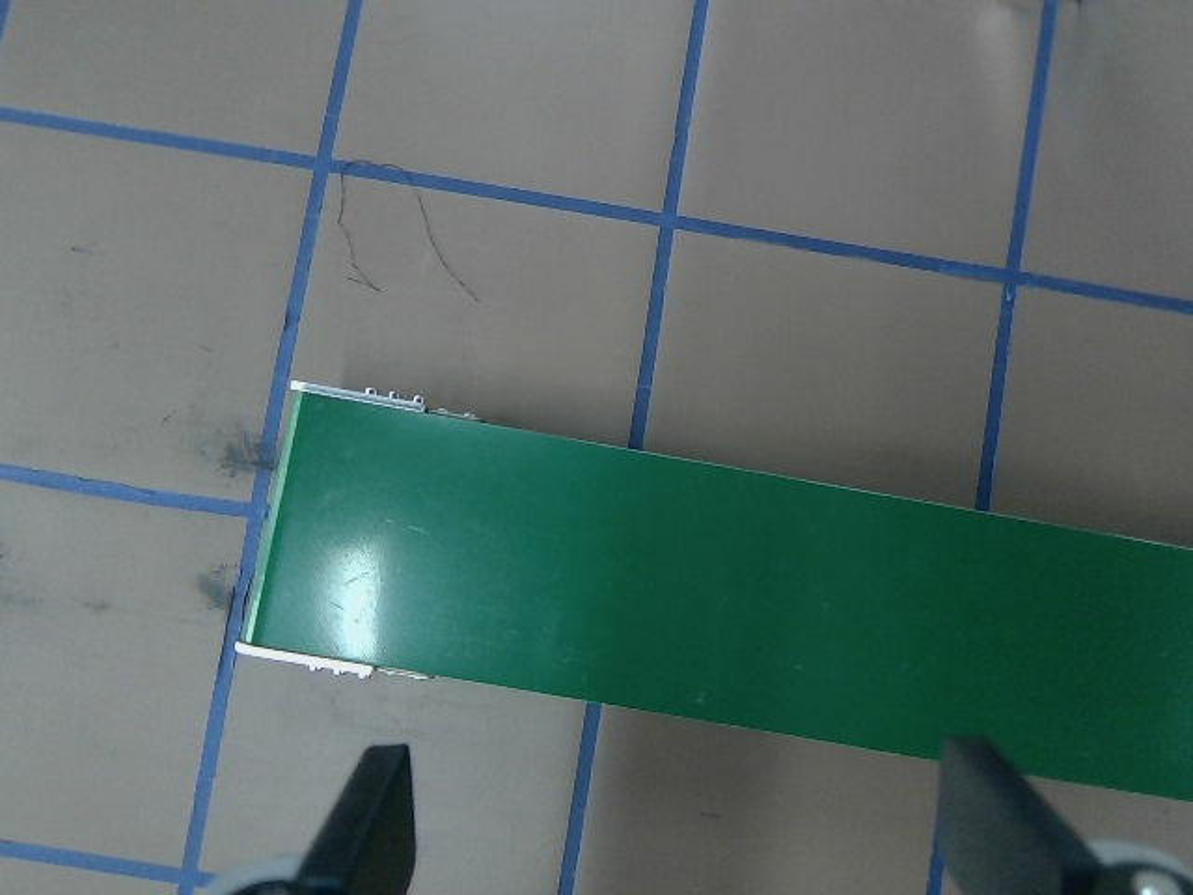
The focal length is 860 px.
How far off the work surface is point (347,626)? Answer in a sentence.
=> Measured up from the work surface, point (347,626) is at 68 millimetres.
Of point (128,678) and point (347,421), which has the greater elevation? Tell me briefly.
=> The one that's higher is point (347,421).
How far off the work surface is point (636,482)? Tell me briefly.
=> Point (636,482) is 68 millimetres above the work surface.
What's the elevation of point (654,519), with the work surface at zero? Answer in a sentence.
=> Measured up from the work surface, point (654,519) is at 68 millimetres.
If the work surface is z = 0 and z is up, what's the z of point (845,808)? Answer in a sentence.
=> Measured up from the work surface, point (845,808) is at 0 millimetres.
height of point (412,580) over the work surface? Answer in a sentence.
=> Measured up from the work surface, point (412,580) is at 68 millimetres.
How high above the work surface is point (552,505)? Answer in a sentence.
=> Relative to the work surface, the height of point (552,505) is 68 millimetres.
